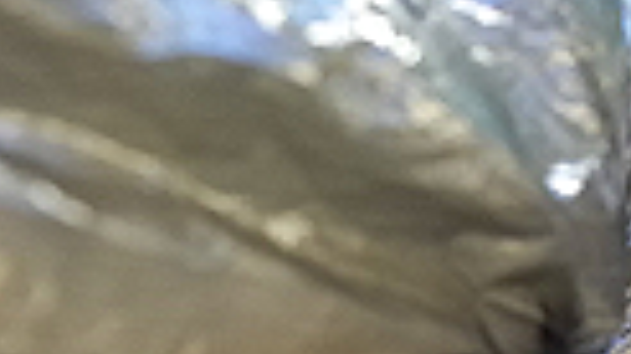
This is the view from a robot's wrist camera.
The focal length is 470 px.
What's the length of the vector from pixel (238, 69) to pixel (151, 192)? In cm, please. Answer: Best guess: 2.0 centimeters.
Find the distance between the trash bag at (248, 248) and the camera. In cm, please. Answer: About 6.9 centimeters.
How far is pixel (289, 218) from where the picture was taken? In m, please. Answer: I'd say 0.073 meters.
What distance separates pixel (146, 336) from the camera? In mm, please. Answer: Estimated at 63 millimeters.
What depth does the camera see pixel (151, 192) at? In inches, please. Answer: About 2.6 inches.
